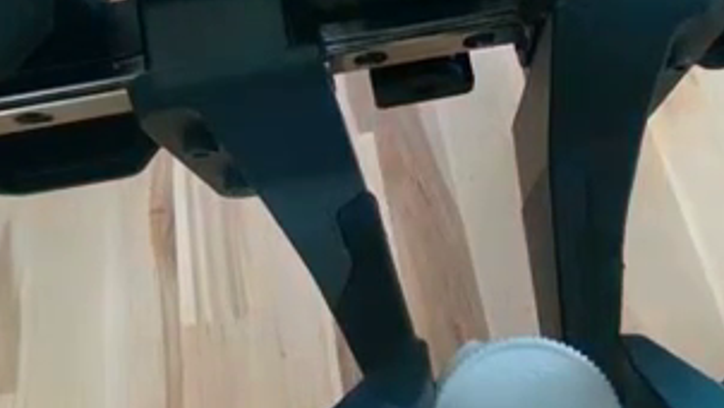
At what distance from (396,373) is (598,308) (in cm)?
5.7

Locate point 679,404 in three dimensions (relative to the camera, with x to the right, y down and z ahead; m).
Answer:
(0.034, 0.021, 0.078)

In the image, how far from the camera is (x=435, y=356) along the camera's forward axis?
1.458ft

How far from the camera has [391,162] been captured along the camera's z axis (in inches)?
20.20

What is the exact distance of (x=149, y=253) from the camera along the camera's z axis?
19.66 inches

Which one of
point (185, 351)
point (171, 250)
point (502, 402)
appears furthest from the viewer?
point (171, 250)

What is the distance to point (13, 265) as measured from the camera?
1.661 ft

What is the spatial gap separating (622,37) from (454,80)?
38 millimetres

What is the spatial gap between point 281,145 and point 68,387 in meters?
0.381

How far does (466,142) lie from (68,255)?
10.29 inches

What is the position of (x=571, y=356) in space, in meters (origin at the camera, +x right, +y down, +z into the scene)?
(0.028, 0.020, 0.101)

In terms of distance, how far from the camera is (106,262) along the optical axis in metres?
0.500

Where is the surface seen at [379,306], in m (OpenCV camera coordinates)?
(0.003, 0.018, 0.134)

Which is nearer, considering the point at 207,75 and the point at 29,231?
the point at 207,75

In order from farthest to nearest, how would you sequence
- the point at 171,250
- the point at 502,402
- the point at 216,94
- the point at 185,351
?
the point at 171,250
the point at 185,351
the point at 216,94
the point at 502,402

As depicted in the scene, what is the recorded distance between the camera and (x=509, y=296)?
18.00 inches

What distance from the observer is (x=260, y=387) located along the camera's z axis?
1.469 feet

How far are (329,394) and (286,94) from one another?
33.5 centimetres

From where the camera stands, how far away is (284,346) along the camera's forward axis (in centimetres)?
45.8

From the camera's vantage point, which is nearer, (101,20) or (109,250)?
(101,20)

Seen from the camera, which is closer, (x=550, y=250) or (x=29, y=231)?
(x=550, y=250)

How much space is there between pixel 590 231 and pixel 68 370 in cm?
40.2

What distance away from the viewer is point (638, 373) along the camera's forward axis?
0.291 feet
